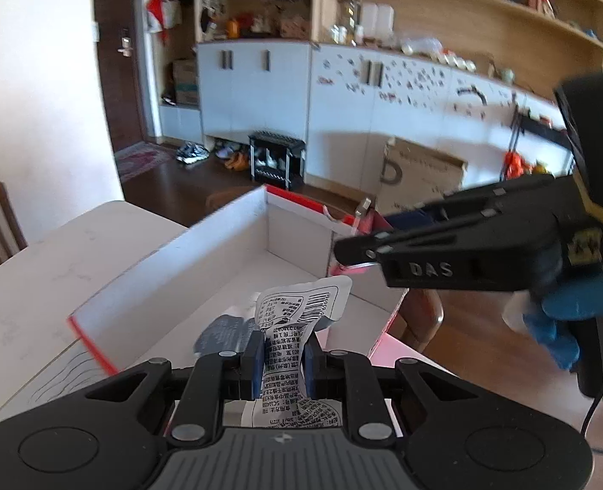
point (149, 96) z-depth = 100 inches
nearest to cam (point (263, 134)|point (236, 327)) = Point (236, 327)
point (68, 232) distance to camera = 19 inches
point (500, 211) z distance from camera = 5 inches
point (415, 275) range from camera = 5 inches
